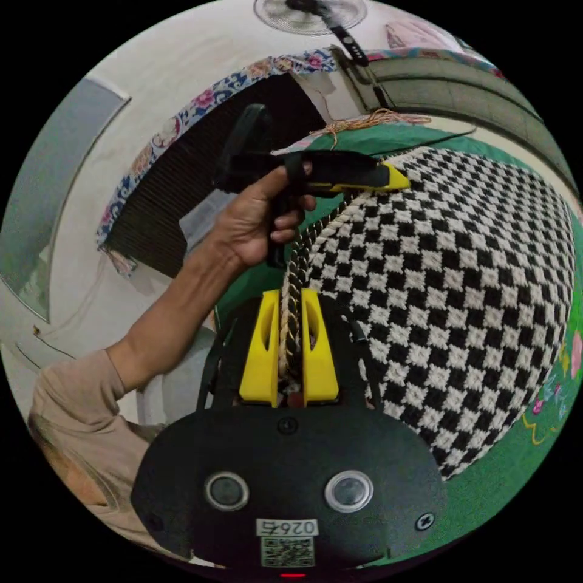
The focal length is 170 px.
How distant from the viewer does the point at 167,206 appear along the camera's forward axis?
0.68 meters

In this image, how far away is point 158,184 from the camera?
1.933ft

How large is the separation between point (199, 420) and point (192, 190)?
39.64 inches

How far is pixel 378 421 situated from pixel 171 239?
1099 mm

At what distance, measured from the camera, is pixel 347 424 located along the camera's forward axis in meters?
0.04

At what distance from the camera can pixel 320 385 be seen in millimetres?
62

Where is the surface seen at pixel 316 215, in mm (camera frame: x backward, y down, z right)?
(-354, -175, 53)

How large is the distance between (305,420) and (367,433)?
0.02 metres

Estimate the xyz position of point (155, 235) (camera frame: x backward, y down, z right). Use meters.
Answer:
(-0.730, -0.328, -0.762)

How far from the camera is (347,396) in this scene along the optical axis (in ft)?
0.19

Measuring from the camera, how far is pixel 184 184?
25.99 inches

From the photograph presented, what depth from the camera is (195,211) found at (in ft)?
1.81

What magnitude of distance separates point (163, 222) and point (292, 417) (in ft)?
3.48

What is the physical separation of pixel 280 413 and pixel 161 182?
103.9 cm

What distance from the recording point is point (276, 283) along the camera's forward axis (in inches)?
13.02

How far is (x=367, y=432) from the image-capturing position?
4.0cm

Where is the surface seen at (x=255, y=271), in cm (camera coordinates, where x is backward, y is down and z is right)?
(-38.0, -5.2, -8.3)
